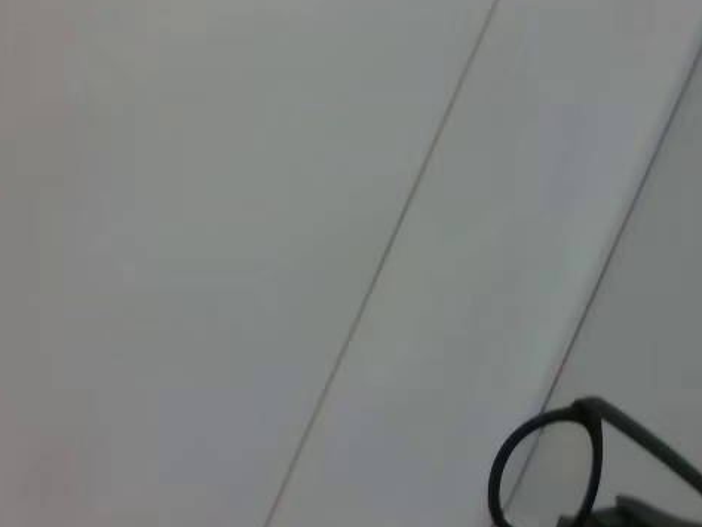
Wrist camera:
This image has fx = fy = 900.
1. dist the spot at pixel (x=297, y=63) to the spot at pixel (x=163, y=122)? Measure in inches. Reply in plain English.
The real-world distance between the spot at pixel (x=297, y=63) and the spot at pixel (x=163, y=122) is approximately 3.9 inches.
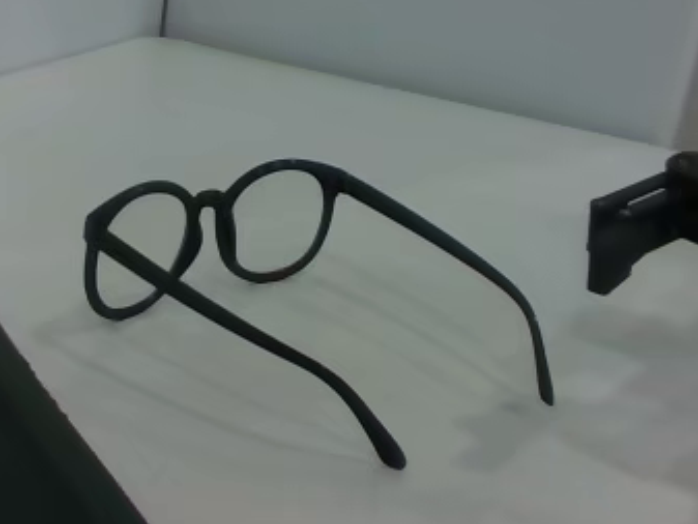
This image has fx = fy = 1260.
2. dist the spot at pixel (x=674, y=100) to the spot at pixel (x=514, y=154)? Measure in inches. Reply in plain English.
The real-world distance between the spot at pixel (x=674, y=100) and the spot at pixel (x=514, y=154) is approximately 5.9 inches.
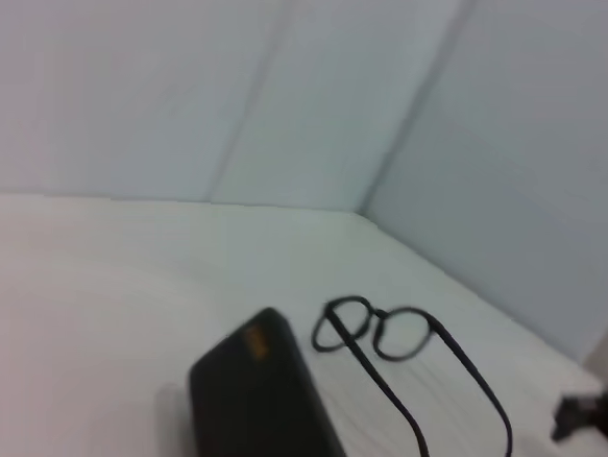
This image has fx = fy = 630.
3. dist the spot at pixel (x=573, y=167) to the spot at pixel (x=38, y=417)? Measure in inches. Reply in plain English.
The real-world distance between the spot at pixel (x=573, y=167) and the spot at pixel (x=38, y=417) is approximately 30.4 inches.
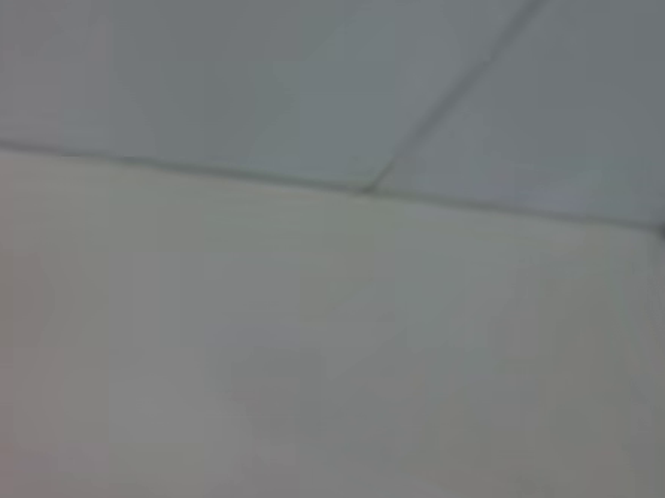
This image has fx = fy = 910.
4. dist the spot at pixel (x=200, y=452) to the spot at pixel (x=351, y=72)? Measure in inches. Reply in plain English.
The real-world distance between the spot at pixel (x=200, y=452) and the spot at pixel (x=351, y=72) is approximately 7.5 inches.
